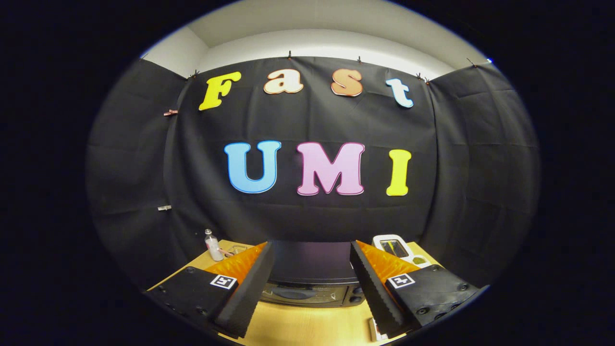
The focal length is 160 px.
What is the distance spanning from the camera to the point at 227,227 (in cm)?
81.5

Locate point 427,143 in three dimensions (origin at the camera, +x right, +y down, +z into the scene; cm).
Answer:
(77.4, -27.8, 82.4)

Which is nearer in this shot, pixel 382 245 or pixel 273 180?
pixel 382 245

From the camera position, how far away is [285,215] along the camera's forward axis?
0.833 m

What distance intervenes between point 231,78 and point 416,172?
4.877 ft

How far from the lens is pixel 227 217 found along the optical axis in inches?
31.95

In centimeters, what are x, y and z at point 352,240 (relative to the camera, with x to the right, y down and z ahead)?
(23.7, 40.7, 83.2)

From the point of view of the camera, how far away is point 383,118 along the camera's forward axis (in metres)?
0.825

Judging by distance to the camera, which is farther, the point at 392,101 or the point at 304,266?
the point at 392,101

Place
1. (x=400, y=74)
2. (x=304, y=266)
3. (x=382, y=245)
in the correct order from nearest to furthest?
(x=304, y=266)
(x=382, y=245)
(x=400, y=74)

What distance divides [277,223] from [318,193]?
0.973 feet

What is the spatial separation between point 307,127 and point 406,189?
716mm

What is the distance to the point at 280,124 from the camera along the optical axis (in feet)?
2.695

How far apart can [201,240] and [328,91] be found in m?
1.365

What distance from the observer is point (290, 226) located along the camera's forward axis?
2.736ft

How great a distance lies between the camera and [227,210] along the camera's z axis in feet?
2.667

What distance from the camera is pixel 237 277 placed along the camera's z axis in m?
0.073

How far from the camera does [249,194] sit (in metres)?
0.829

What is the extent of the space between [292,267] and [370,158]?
725mm

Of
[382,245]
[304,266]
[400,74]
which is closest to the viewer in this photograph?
[304,266]

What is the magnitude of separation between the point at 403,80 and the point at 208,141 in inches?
57.77

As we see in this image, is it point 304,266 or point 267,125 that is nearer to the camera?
point 304,266

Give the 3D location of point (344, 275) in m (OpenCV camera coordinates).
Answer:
(0.079, 0.268, 0.309)
